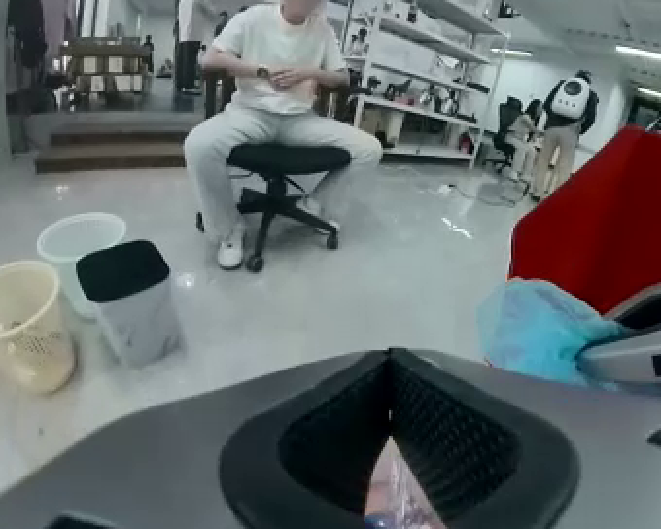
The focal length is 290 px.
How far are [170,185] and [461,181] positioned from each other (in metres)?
2.671

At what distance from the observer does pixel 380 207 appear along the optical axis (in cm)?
189.7

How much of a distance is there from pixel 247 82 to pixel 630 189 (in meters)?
1.221

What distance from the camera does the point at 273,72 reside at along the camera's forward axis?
0.958 m

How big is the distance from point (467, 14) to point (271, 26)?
9.010ft

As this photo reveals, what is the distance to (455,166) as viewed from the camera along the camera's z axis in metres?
3.432

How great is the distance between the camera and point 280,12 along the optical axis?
901mm

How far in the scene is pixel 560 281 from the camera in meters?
0.303

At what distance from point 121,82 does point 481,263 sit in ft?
10.917

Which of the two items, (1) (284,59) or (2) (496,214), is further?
(2) (496,214)

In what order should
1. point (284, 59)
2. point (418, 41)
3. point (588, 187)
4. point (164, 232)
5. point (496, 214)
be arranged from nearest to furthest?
point (588, 187) < point (284, 59) < point (164, 232) < point (496, 214) < point (418, 41)

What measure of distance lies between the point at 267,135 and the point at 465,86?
9.180 ft

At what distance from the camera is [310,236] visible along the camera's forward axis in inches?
57.59

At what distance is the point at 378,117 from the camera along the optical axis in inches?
96.60

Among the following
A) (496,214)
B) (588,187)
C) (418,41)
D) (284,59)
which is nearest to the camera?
(588,187)

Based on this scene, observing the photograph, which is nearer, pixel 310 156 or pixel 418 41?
pixel 310 156

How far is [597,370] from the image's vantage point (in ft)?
0.491

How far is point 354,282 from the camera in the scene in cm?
120.4

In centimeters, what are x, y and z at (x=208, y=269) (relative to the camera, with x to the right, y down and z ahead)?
(-47.7, 2.8, 115.3)

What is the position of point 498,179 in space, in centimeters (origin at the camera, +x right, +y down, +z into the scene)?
(213.4, -103.5, 322.4)

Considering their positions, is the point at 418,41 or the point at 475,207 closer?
the point at 475,207

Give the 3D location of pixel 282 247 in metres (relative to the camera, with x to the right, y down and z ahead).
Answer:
(-0.217, -0.072, 1.348)

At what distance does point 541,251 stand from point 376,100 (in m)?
2.604
